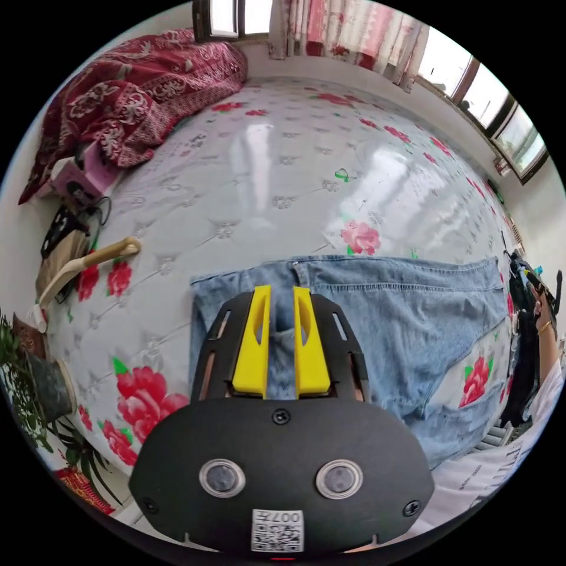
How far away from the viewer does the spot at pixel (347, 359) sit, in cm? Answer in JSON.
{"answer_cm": 7.0}
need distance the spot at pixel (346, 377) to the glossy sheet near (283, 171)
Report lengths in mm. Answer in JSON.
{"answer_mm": 339}
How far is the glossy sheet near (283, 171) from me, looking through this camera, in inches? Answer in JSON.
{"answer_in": 10.8}
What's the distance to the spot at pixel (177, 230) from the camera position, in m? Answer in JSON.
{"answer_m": 0.231}
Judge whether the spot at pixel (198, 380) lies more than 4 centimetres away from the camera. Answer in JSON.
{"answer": true}
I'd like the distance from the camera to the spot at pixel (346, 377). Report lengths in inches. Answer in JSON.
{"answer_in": 2.5}
